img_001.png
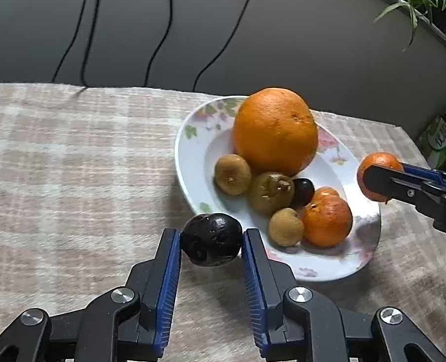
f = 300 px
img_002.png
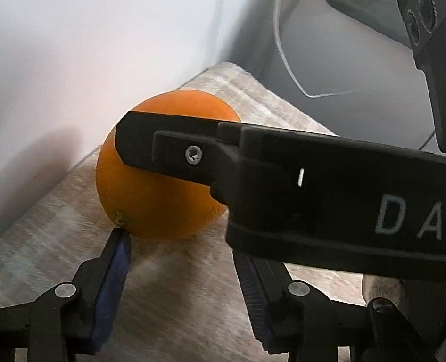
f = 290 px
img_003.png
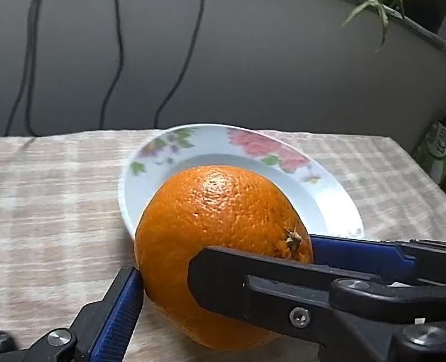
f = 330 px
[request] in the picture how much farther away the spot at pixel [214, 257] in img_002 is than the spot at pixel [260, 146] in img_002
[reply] Something like 96 mm.
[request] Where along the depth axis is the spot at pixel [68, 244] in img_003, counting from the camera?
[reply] I'd say 195 mm.
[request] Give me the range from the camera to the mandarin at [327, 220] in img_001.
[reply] Around 197 mm.
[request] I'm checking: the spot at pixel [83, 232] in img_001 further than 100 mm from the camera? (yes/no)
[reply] Yes
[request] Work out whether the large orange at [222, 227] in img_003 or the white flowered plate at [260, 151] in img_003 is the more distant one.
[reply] My answer is the white flowered plate.
